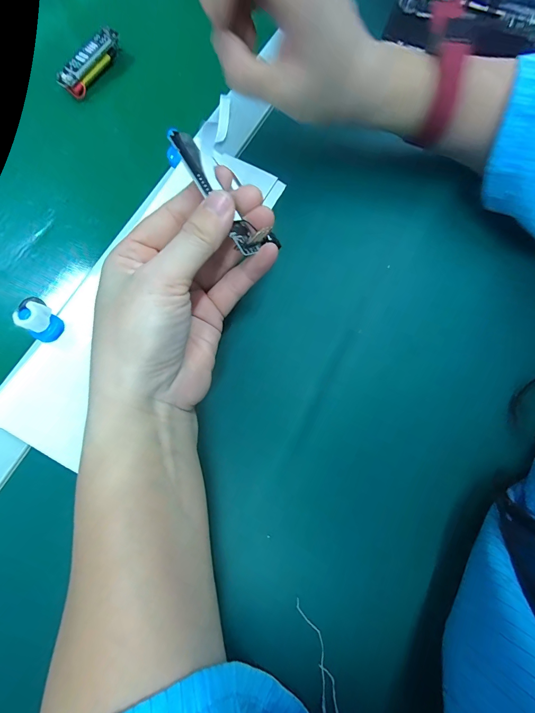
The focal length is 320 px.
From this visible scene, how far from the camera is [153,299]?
13.4 cm

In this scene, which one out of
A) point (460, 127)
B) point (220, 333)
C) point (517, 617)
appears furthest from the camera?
point (460, 127)

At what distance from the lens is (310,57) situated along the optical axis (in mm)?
176

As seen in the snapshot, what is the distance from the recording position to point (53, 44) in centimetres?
50.4

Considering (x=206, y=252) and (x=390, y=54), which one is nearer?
(x=206, y=252)

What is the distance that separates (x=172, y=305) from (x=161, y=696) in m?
0.146

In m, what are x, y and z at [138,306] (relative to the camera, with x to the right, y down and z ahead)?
(-0.054, -0.021, 0.133)

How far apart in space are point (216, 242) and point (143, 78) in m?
0.713

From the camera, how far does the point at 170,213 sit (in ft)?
0.540

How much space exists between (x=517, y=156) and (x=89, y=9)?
687mm

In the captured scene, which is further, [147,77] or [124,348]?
[147,77]

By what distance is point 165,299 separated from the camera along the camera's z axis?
13.6 cm

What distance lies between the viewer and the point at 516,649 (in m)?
0.113

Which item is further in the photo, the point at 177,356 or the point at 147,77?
the point at 147,77

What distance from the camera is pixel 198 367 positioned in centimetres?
16.5

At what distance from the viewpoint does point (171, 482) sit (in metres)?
0.144

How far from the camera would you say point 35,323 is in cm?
19.3

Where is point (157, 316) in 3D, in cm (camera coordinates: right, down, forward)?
(-4.7, -1.7, 13.5)

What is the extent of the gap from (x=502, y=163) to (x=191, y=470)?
26.9 cm

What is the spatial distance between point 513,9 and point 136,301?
405 millimetres

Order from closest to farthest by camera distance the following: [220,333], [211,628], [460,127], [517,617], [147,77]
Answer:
[517,617] < [211,628] < [220,333] < [460,127] < [147,77]

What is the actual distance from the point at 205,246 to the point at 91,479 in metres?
0.113

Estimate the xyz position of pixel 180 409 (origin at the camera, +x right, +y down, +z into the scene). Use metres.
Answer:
(-0.044, 0.026, 0.158)
